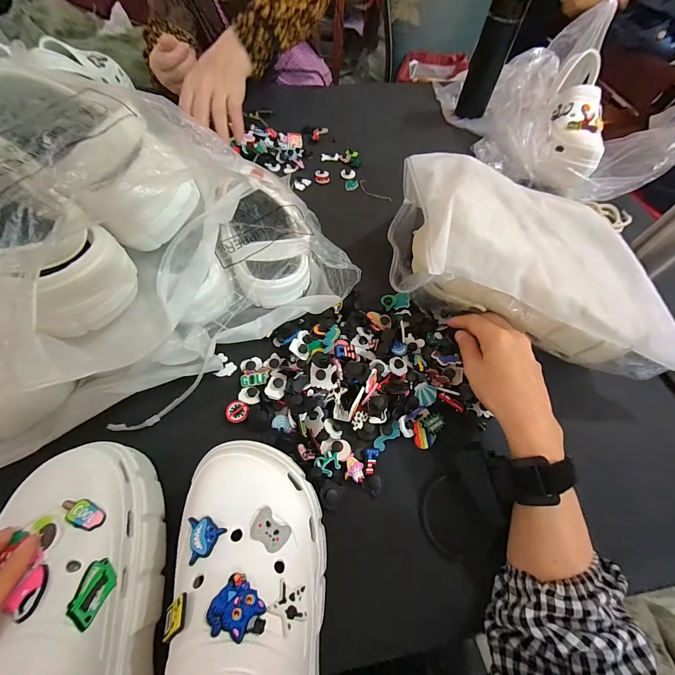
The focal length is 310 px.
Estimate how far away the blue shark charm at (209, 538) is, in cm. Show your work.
Endpoints: (191, 517), (191, 565)
Actual size ≈ 3.4 cm
Size in pixels = 565 - 517 = 48 px
Distance from the camera = focal length · actual size / size in pixels = 310 · 3.4 / 48 = 22.0 cm
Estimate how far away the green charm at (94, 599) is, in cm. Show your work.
Endpoints: (111, 562), (72, 622)
Actual size ≈ 4.5 cm
Size in pixels = √((111 - 72)² + (622 - 562)²) = 72 px
Distance from the camera = focal length · actual size / size in pixels = 310 · 4.5 / 72 = 19.4 cm
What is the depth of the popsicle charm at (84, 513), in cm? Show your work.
Endpoints: (64, 515), (106, 515)
Actual size ≈ 3.0 cm
Size in pixels = 106 - 64 = 42 px
Distance from the camera = focal length · actual size / size in pixels = 310 · 3.0 / 42 = 22.1 cm
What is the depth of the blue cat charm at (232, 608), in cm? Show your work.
Endpoints: (250, 585), (211, 636)
Actual size ≈ 3.9 cm
Size in pixels = √((250 - 211)² + (636 - 585)²) = 64 px
Distance from the camera = focal length · actual size / size in pixels = 310 · 3.9 / 64 = 18.9 cm
